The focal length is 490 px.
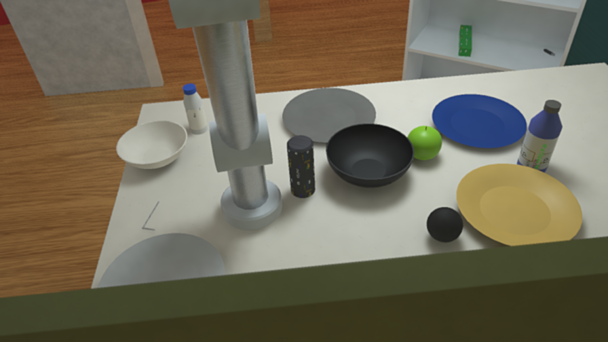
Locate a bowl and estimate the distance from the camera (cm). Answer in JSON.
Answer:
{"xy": [152, 144], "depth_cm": 119.0}

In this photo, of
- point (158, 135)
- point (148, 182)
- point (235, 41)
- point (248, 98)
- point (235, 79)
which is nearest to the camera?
point (235, 41)

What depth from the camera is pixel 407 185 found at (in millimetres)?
1050

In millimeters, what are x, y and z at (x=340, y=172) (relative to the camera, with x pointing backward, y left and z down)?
(-1000, -76, 2)

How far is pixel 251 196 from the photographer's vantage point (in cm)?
94.7

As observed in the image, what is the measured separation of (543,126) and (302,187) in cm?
50.1

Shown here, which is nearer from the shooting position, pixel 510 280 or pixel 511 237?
pixel 510 280

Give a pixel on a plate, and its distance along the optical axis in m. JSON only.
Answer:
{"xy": [479, 121], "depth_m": 1.199}

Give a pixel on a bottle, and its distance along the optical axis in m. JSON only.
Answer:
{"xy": [194, 110], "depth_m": 1.171}

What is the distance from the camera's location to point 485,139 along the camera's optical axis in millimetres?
1146

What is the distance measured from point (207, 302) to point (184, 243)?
755 mm

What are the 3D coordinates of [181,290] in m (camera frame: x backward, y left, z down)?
(-0.223, 0.056, 0.054)

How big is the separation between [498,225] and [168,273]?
635 mm

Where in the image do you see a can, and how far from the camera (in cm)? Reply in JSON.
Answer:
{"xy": [301, 166], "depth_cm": 97.1}

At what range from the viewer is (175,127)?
118.3cm

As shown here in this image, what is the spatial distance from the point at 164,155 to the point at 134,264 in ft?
1.06

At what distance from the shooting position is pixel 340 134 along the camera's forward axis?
1.10m

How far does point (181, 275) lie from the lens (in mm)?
898

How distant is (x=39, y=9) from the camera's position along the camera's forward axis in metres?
2.52

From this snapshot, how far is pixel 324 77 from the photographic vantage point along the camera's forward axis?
2861 mm

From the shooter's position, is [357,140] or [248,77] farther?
[357,140]
